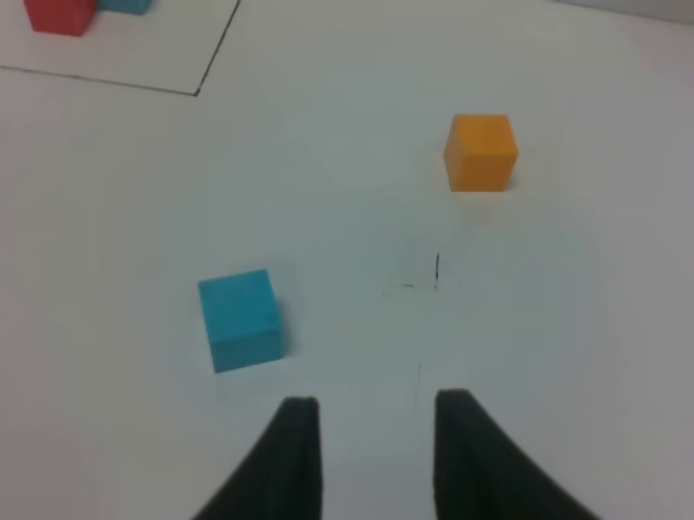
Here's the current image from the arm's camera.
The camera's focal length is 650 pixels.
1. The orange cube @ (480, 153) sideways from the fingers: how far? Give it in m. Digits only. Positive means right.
+0.090
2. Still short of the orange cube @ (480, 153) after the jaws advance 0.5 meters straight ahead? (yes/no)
no
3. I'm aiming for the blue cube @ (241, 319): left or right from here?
left
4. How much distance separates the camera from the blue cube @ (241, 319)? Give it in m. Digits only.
0.361
